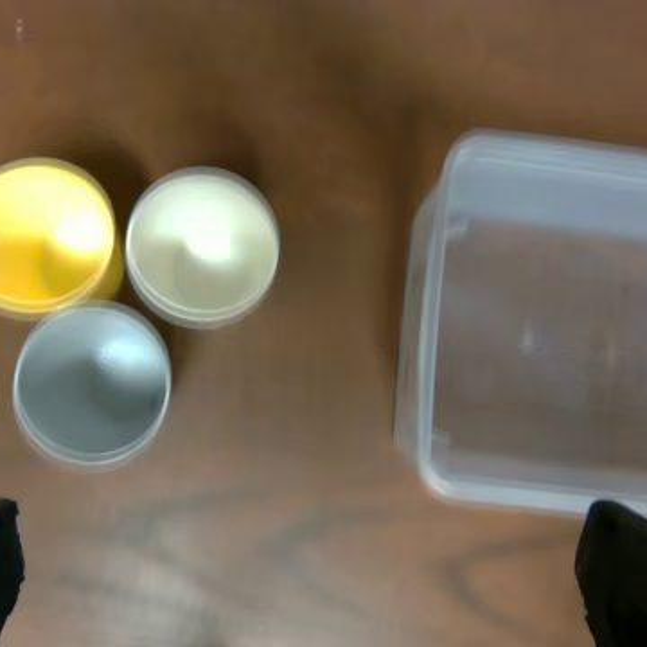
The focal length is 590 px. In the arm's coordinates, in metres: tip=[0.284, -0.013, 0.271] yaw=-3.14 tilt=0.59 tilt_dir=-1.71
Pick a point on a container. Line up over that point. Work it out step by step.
Container: pixel (202, 243)
Spot straight below the gripper: (247, 431)
Error right in the image ≈ -0.030 m
Error up in the image ≈ 0.113 m
Image right, in the arm's axes = (cos(yaw), sin(yaw)) = (cos(-3.14), sin(-3.14)) = (-1.000, -0.002)
Image up, in the arm's axes = (-sin(yaw), cos(yaw)) = (0.002, -1.000)
Move = error right * image right + error up * image up = -0.030 * (-1.000, -0.002) + 0.113 * (0.002, -1.000) = (0.030, -0.113) m
Goal = tip + move = (0.284, -0.013) + (0.030, -0.113) = (0.314, -0.126) m
Length of the move = sqrt(0.030^2 + (-0.113)^2) = 0.117 m
Lined up before the move (within 0.02 m)? 0.117 >= 0.02, so no
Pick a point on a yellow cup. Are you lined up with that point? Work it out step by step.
Yellow cup: pixel (38, 245)
Spot straight below the gripper: (247, 431)
Error right in the image ≈ -0.131 m
Error up in the image ≈ 0.112 m
Image right, in the arm's axes = (cos(yaw), sin(yaw)) = (cos(-3.14), sin(-3.14)) = (-1.000, -0.002)
Image up, in the arm's axes = (-sin(yaw), cos(yaw)) = (0.002, -1.000)
Move = error right * image right + error up * image up = -0.131 * (-1.000, -0.002) + 0.112 * (0.002, -1.000) = (0.131, -0.112) m
Goal = tip + move = (0.284, -0.013) + (0.131, -0.112) = (0.415, -0.125) m
Length of the move = sqrt(0.131^2 + (-0.112)^2) = 0.172 m
Lined up (within 0.02 m)? 0.172 >= 0.02, so no
